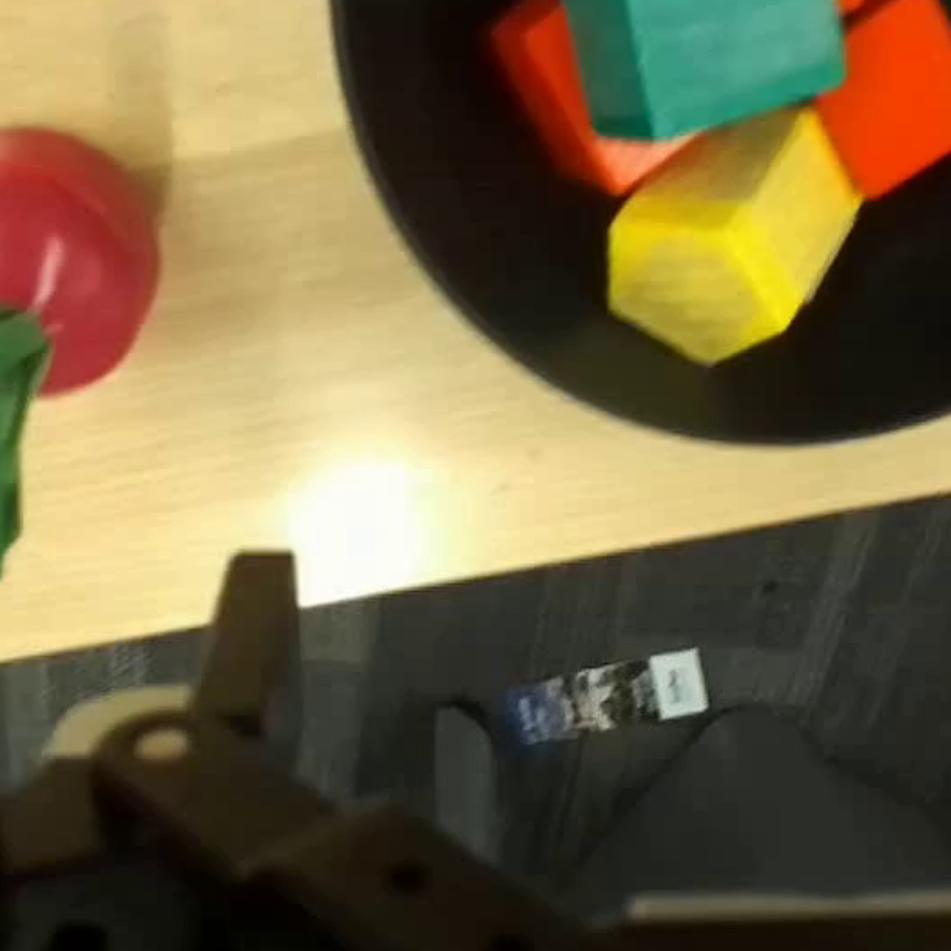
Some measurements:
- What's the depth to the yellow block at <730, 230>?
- 24.9 cm
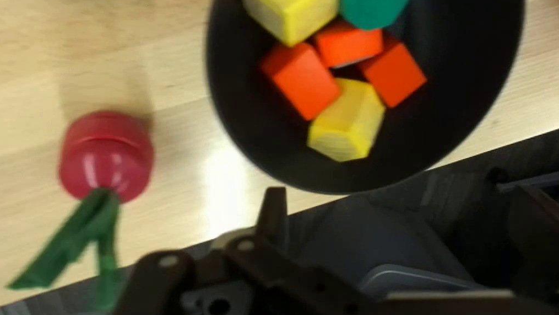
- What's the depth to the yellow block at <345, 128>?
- 24.1 cm
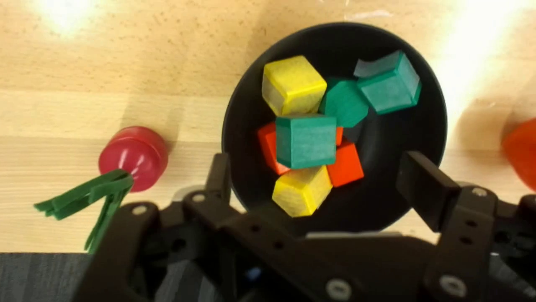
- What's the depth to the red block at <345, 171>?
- 27.2 cm
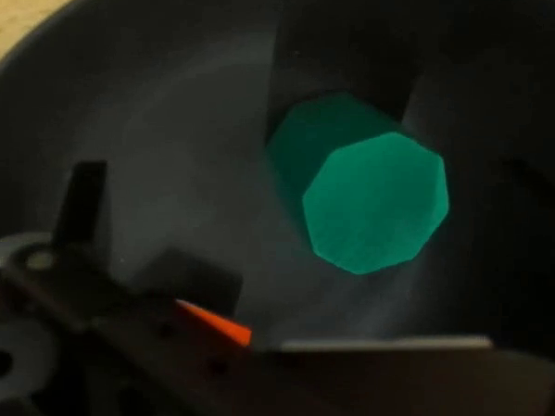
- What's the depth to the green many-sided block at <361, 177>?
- 16.5 cm
